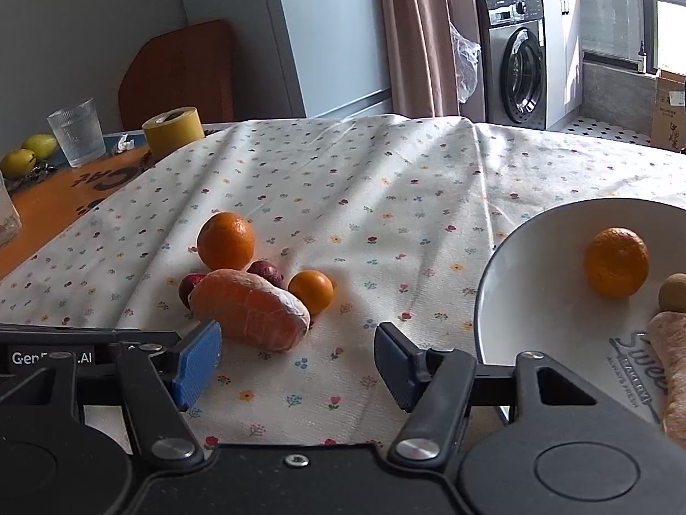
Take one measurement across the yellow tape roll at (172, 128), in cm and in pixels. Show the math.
True size ~ 7.8 cm
Edge pixels: (146, 141), (200, 121)
Size in pixels = sqrt((200 - 146)**2 + (141 - 121)**2) = 58 px
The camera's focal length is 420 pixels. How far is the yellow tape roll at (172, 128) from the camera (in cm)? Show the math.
Depth = focal length * true size / size in pixels = 420 * 7.8 / 58 = 56.5 cm
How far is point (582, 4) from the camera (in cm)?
187.1
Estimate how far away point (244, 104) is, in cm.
116.4
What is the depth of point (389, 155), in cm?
37.5
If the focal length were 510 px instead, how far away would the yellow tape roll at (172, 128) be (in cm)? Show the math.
Depth = focal length * true size / size in pixels = 510 * 7.8 / 58 = 68.6 cm
